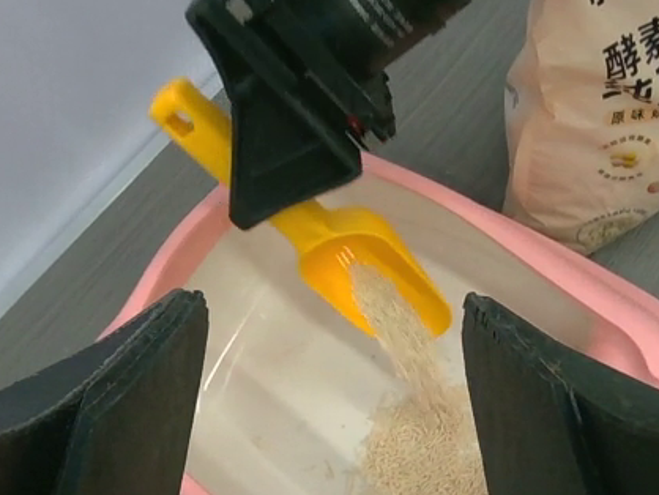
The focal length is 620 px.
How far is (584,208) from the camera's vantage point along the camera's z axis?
0.42 m

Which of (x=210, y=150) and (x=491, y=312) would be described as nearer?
(x=491, y=312)

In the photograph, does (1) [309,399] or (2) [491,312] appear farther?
(1) [309,399]

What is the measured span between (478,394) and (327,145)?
0.544ft

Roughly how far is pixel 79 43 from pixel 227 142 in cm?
34.2

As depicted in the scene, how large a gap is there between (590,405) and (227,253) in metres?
0.44

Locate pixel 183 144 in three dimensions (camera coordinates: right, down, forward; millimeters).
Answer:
(-71, -50, 301)

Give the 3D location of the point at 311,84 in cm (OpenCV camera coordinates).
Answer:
(-0.8, -6.9, 26.1)

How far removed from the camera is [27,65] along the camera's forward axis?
538 millimetres

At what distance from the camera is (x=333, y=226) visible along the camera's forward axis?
338mm

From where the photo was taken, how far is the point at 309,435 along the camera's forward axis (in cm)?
48.7

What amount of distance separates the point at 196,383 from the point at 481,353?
6.4 cm

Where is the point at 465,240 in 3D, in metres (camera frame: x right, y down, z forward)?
(0.093, -0.005, 0.423)

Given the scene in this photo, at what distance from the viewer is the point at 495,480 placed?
4.64 inches

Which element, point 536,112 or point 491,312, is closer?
point 491,312

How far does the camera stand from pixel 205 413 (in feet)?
1.69

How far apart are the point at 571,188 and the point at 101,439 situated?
0.38m

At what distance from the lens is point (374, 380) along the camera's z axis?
491 mm

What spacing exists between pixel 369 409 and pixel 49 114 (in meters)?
0.40

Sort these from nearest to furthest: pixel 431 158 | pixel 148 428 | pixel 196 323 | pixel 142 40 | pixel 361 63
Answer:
pixel 148 428 → pixel 196 323 → pixel 361 63 → pixel 431 158 → pixel 142 40

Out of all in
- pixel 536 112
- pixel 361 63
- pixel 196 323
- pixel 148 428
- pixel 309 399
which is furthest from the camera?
pixel 309 399

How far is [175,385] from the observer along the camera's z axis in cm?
12.4

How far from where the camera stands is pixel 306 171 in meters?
0.29
